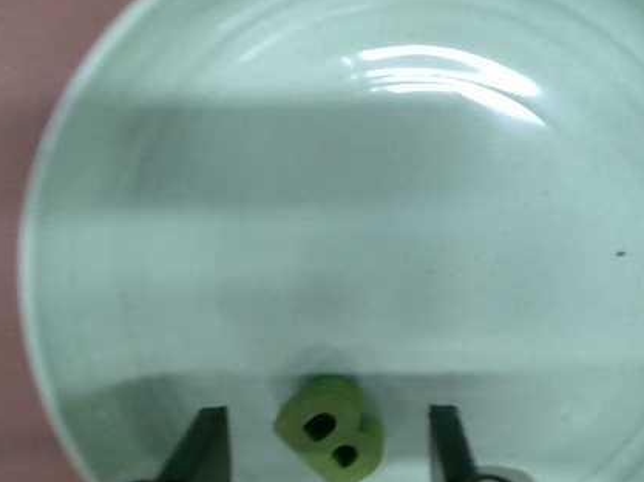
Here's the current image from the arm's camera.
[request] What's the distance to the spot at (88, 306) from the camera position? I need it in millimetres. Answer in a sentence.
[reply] The spot at (88, 306) sits 169 mm from the camera.
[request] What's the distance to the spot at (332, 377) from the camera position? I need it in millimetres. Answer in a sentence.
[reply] The spot at (332, 377) sits 177 mm from the camera.
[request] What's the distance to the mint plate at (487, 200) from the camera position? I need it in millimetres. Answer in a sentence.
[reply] The mint plate at (487, 200) sits 159 mm from the camera.
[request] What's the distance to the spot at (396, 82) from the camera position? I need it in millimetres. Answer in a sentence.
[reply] The spot at (396, 82) sits 154 mm from the camera.
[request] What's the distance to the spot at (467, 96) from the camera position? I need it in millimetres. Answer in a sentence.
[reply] The spot at (467, 96) sits 152 mm from the camera.
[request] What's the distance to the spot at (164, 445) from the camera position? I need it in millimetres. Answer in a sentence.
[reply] The spot at (164, 445) sits 180 mm from the camera.
